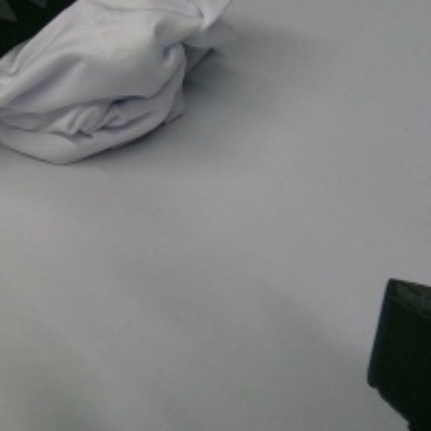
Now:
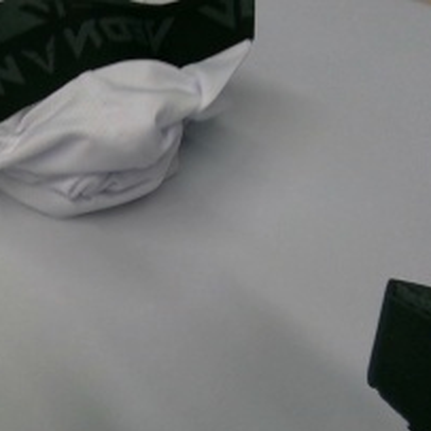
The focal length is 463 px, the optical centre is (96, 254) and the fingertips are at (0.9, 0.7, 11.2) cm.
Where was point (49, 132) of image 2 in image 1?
[44, 59]
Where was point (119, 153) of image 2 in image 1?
[119, 73]
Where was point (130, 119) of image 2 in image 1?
[128, 35]
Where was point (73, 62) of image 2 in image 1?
out of view
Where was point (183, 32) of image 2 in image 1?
out of view
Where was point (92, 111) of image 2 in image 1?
[87, 31]
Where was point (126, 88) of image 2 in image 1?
[121, 8]
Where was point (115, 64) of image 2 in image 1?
out of view
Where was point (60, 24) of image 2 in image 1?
out of view
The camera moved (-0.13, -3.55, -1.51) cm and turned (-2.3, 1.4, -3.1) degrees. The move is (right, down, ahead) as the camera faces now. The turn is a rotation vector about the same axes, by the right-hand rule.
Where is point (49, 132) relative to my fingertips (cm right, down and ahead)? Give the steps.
In image 1: (44, 59)
Lens distortion: small
Without the rotation = (44, 59) rotated by (2.3, -1.4, 3.1) degrees = (43, 33)
Disparity in y = 33 - 132 = -99 px
Pixels from centre = 33 - 254 = -221 px
Depth = (focal length · move down - pixels from centre · move ahead) / disparity = (463 · (-3.55) - (-221) · (-1.51)) / (-99) = (-1643.65 - 333.71) / (-99) = -1977.36 / (-99) = 20.0 cm
Right of the camera = (x - centre x) · depth / focal length = (49 - 96) · 20.0 / 463 = -2.0 cm
Down from the camera = (y - centre y) · depth / focal length = (132 - 254) · 20.0 / 463 = -5.3 cm
Offset = (right, down, depth) - fingertips = (-2.0, -5.3, 20.0) - (0.9, 0.7, 11.2) = (-2.9, -6.0, 8.8) cm
If I closed now, would that point be between the fingertips? no
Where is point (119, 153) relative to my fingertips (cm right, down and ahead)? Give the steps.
In image 1: (119, 73)
Lens distortion: small
Without the rotation = (119, 73) rotated by (2.3, -1.4, 3.1) degrees = (118, 53)
Disparity in y = 53 - 153 = -100 px
Pixels from centre = 53 - 254 = -201 px
Depth = (focal length · move down - pixels from centre · move ahead) / disparity = (463 · (-3.55) - (-201) · (-1.51)) / (-100) = (-1643.65 - 303.51) / (-100) = -1947.16 / (-100) = 19.5 cm
Right of the camera = (x - centre x) · depth / focal length = (119 - 96) · 19.5 / 463 = 1.0 cm
Down from the camera = (y - centre y) · depth / focal length = (153 - 254) · 19.5 / 463 = -4.3 cm
Offset = (right, down, depth) - fingertips = (1.0, -4.3, 19.5) - (0.9, 0.7, 11.2) = (0.1, -5.0, 8.3) cm
If I closed now, would that point be between the fingertips? no
